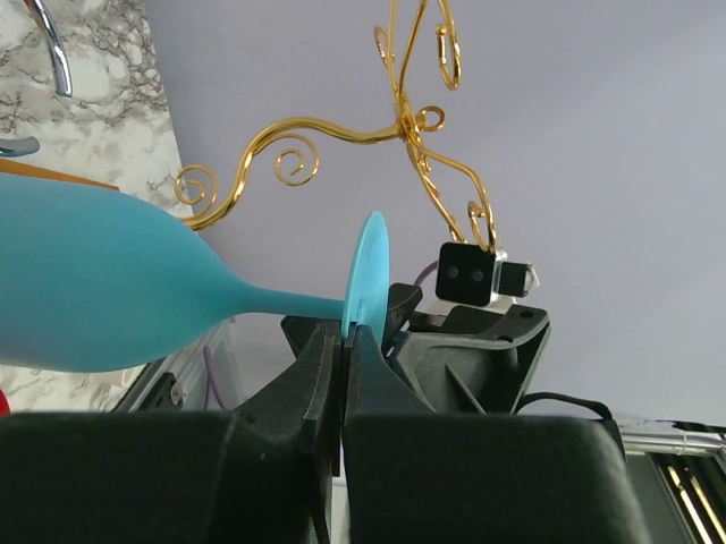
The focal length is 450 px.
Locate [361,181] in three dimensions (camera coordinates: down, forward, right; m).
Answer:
(-0.139, 0.646, -0.008)

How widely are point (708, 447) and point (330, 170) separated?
838mm

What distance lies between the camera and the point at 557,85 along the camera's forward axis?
21.33 inches

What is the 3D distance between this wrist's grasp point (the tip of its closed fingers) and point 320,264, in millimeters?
591

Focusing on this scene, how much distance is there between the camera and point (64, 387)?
0.427 metres

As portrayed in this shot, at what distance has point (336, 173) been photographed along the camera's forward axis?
644mm

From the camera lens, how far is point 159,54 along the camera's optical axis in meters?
0.579

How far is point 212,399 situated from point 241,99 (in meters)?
0.490

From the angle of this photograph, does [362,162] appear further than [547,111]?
Yes

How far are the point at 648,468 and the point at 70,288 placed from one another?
11.997 feet

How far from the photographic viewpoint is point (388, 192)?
649 millimetres

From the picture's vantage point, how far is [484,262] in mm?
293

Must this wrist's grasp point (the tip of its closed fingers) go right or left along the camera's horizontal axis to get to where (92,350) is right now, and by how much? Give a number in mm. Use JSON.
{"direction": "left", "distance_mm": 73}

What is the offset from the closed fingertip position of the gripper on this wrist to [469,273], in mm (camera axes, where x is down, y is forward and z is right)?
(-21, 151, 76)

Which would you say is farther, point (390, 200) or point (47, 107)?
point (390, 200)

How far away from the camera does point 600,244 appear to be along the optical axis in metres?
0.647

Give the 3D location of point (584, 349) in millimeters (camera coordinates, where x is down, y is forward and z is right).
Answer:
(124, 757, 373)

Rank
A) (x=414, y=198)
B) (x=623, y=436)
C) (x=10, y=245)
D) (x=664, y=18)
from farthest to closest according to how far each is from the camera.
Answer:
(x=623, y=436) > (x=414, y=198) > (x=664, y=18) > (x=10, y=245)

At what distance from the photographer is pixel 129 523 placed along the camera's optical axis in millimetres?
29

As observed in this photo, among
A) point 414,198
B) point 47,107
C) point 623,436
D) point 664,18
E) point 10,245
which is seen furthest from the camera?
point 623,436

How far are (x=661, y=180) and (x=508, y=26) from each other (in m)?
0.289

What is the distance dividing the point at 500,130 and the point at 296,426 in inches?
23.10

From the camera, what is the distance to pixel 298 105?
1.964 ft

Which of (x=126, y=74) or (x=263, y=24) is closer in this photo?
(x=126, y=74)

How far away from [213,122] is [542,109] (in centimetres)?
44.3

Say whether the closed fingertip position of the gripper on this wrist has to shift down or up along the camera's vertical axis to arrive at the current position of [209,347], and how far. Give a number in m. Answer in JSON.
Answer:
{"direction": "down", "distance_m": 0.097}

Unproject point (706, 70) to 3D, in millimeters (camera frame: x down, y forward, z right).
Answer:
(-241, 512, 395)
